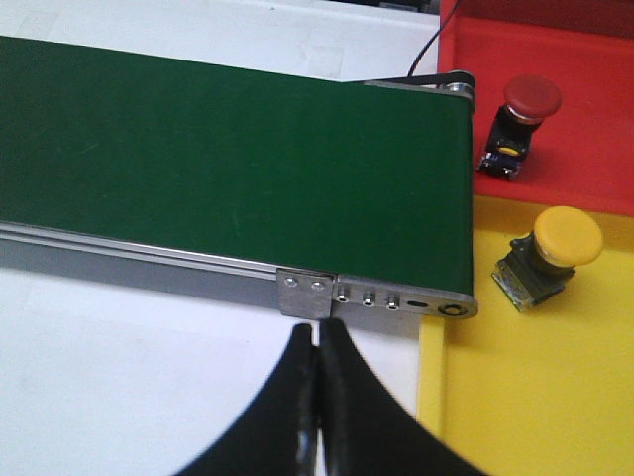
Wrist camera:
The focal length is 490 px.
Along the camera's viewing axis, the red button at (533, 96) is 33.5 centimeters out.
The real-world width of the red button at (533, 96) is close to 3.6 centimeters.
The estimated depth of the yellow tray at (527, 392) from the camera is 31.0 centimeters.
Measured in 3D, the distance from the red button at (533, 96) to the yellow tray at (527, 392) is 19.5 centimeters.
